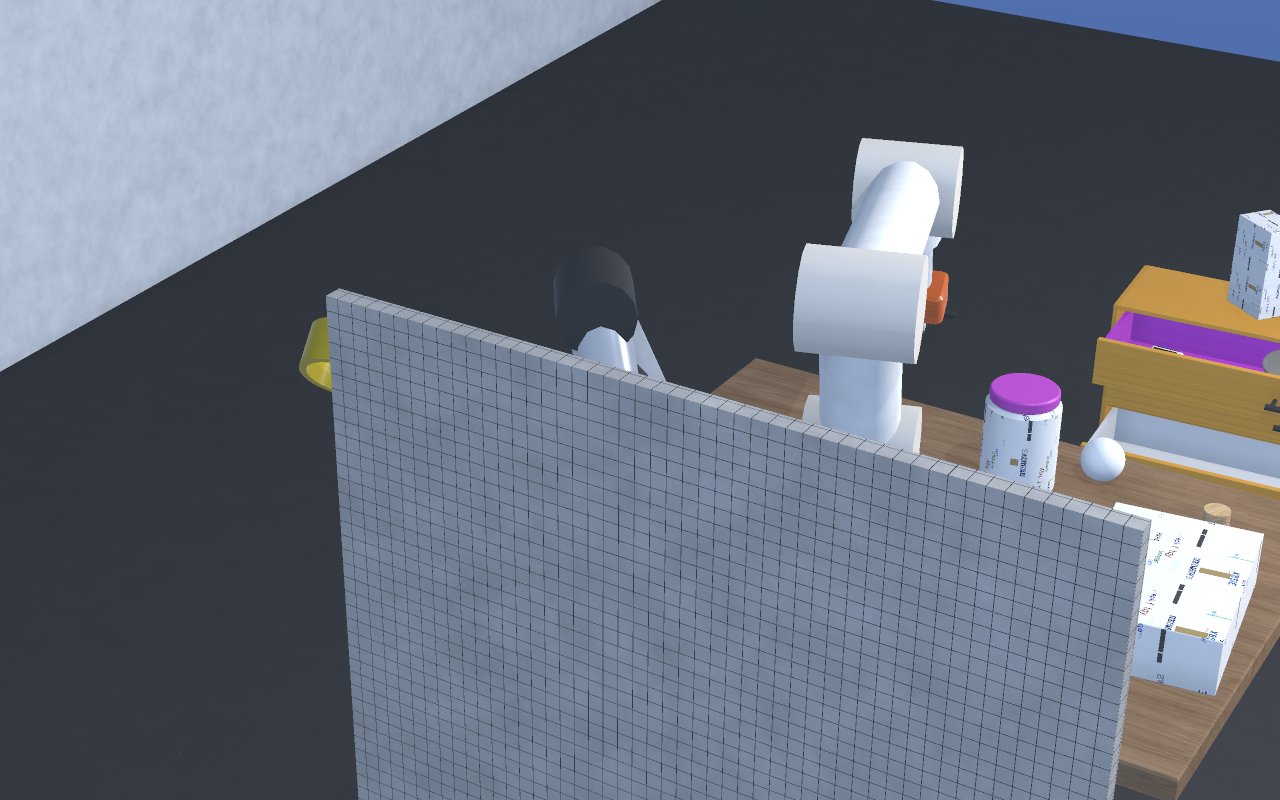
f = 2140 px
From where the picture was taken, the ball at pixel [1102, 459] is about 2.52m away.
Between point [54, 611] and point [1233, 616], the nearer to the camera turns out to be point [1233, 616].
The actual distance between point [1160, 795] and the ball at pixel [1102, 459] is close to 0.56m.
